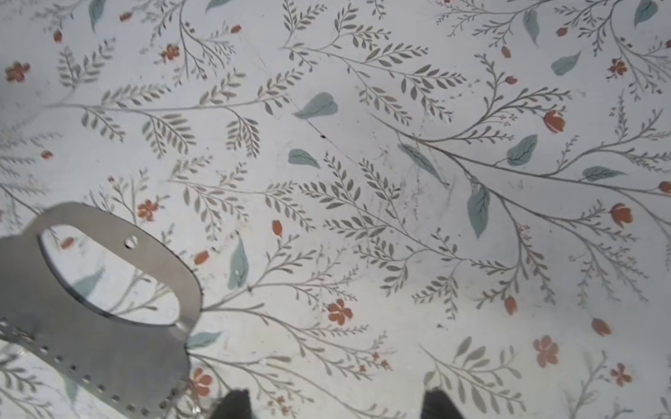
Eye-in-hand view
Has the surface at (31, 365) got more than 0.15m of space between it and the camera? Yes.
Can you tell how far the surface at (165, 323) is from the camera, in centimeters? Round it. Looks like 25cm.
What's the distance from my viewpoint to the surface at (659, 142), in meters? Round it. Looks like 0.29m.
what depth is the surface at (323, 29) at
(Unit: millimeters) I'd say 305mm.
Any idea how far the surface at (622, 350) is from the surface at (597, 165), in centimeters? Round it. 12cm
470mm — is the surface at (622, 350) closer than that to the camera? Yes.
